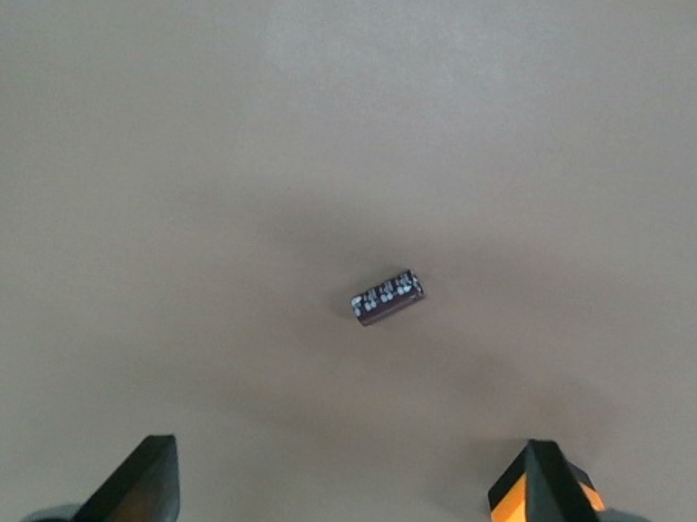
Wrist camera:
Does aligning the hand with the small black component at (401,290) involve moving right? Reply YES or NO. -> YES
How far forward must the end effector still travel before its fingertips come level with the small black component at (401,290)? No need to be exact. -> 14 in
